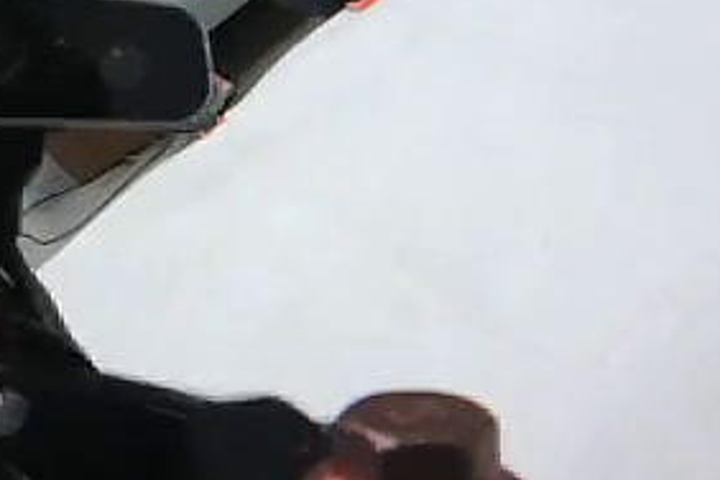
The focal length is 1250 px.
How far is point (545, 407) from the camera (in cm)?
45.3
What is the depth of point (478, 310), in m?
0.510
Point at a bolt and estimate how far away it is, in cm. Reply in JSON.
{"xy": [409, 468], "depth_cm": 10.2}
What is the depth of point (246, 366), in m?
0.564
